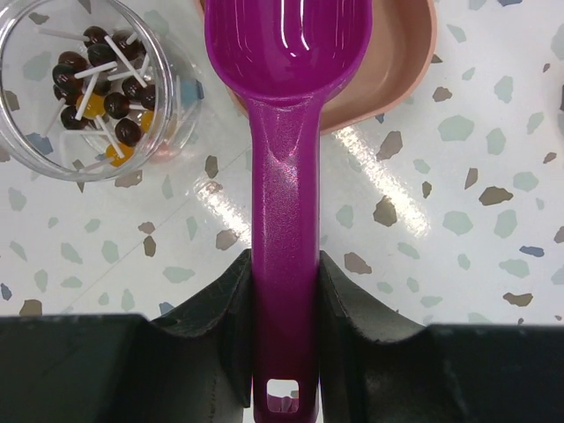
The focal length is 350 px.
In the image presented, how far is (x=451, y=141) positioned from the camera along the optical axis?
0.209 meters

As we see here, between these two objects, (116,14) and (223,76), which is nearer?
(223,76)

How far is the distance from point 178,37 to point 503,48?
18.7 centimetres

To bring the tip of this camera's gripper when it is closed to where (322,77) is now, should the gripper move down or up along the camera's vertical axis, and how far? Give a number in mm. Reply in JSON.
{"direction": "up", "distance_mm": 69}

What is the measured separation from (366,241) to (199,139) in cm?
12.2

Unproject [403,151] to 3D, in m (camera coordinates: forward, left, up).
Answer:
(0.210, -0.069, 0.040)

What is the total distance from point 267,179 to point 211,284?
0.038 meters

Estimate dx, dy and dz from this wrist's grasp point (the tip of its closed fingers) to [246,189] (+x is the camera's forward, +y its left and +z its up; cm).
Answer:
(6.7, 2.5, 3.5)

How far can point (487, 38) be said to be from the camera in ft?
0.643

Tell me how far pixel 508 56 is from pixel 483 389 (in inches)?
8.95

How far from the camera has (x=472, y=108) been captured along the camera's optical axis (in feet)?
0.670

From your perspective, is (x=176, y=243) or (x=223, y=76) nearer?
(x=223, y=76)

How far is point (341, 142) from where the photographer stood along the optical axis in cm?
20.9

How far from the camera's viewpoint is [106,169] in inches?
8.42

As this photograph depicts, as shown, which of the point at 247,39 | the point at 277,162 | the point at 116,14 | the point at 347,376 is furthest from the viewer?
the point at 116,14

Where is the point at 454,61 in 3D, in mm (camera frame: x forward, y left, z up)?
(199, -96, 90)

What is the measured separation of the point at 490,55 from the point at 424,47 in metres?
0.061

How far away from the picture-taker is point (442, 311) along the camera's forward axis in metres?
0.232

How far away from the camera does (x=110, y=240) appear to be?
224 millimetres

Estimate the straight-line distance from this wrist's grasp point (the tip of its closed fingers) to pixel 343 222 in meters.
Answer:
0.080

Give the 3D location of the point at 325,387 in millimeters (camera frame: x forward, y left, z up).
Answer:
(95, -10, -47)

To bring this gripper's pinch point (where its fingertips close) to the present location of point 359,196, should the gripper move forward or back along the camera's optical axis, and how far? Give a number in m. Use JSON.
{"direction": "forward", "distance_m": 0.067}

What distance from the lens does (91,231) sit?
0.223 m

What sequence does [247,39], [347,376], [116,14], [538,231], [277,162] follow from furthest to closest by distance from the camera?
[538,231], [116,14], [247,39], [277,162], [347,376]

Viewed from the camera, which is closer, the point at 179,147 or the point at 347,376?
the point at 347,376

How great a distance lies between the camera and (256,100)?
0.113 m

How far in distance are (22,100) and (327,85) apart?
19.7cm
